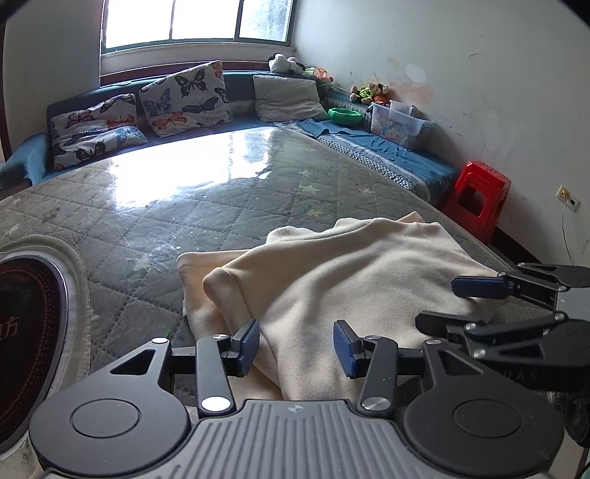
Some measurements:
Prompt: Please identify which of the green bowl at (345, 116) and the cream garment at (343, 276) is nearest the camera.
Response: cream garment

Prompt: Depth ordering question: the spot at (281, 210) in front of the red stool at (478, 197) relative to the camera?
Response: Yes.

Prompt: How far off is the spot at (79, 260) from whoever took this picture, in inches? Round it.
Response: 8

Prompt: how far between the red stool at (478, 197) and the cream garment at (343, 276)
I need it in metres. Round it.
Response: 1.62

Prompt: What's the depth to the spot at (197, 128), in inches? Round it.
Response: 59

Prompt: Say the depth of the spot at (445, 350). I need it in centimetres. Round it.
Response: 9

